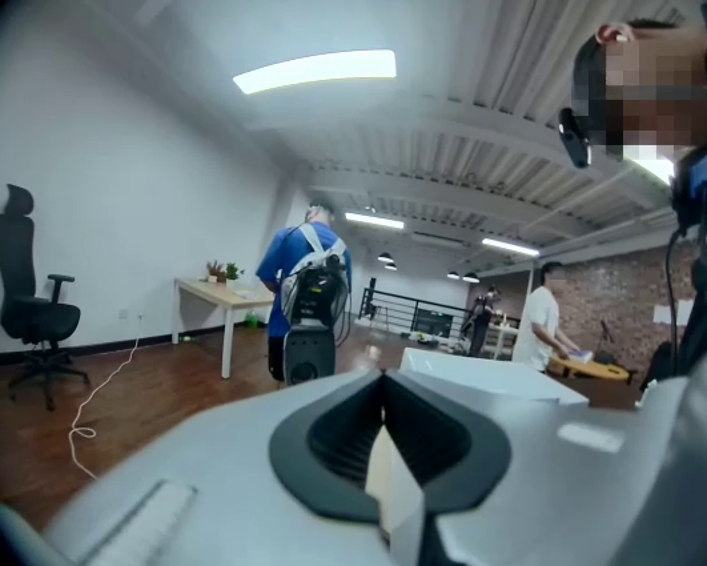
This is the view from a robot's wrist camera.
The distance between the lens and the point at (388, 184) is 291.6cm.
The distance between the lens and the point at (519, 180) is 196.3cm.
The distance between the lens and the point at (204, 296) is 164.7cm.
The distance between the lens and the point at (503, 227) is 349.2cm.
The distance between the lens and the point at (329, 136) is 230.0cm.
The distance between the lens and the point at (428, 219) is 438.4cm.
